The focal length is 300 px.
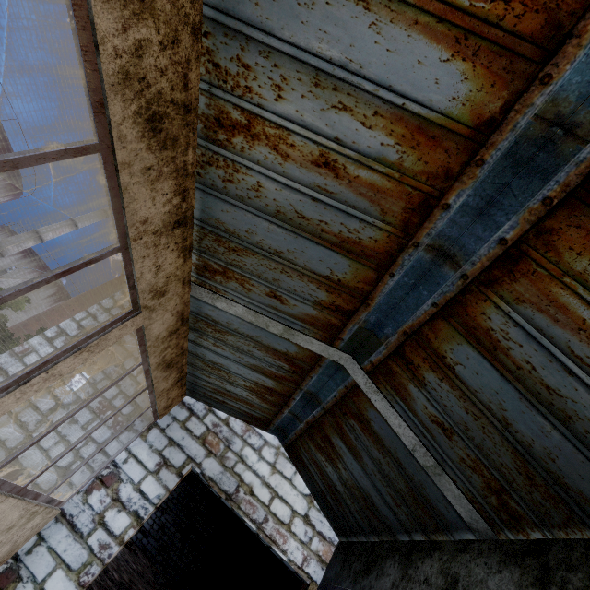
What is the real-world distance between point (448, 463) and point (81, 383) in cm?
552

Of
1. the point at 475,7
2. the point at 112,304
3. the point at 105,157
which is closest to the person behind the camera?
the point at 475,7

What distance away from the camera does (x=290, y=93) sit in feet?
5.29

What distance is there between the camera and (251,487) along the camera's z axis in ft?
15.7

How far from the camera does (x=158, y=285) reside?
2.59m

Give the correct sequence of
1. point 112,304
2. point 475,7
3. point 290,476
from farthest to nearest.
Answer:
1. point 112,304
2. point 290,476
3. point 475,7

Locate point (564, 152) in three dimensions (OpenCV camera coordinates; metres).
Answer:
(1.27, -0.67, 1.39)

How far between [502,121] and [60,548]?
6183 mm

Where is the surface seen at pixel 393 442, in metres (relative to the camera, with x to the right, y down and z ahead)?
(0.98, 1.47, 2.96)

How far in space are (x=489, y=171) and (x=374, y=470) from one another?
319cm

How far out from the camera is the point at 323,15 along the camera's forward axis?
136 cm

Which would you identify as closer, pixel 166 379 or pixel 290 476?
pixel 166 379

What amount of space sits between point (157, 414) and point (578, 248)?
5.39 meters

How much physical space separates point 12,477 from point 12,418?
2.73 feet

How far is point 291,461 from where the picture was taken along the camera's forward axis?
5.18m

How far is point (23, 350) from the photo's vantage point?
505cm

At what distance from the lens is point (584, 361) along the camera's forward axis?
5.17 ft

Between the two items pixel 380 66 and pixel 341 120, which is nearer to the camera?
pixel 380 66

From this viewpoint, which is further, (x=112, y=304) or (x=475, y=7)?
(x=112, y=304)

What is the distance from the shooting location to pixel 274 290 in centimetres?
273

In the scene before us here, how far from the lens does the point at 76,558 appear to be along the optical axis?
148 inches

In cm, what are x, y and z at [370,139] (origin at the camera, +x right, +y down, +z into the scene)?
(42, -87, 165)

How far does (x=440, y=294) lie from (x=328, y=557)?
4.72m
